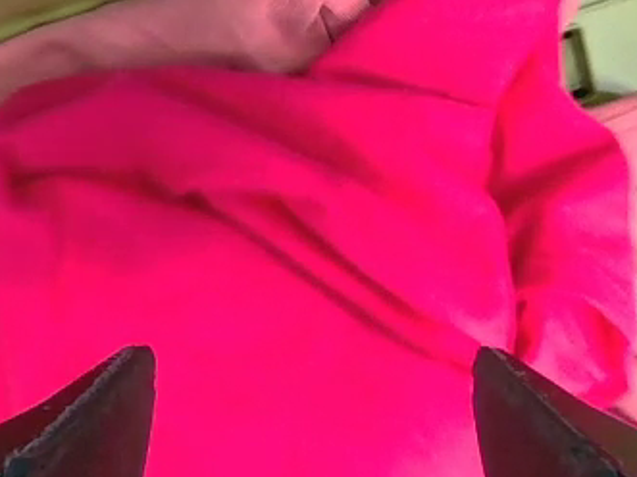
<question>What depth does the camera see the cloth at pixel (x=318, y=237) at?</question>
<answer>6.7 inches.</answer>
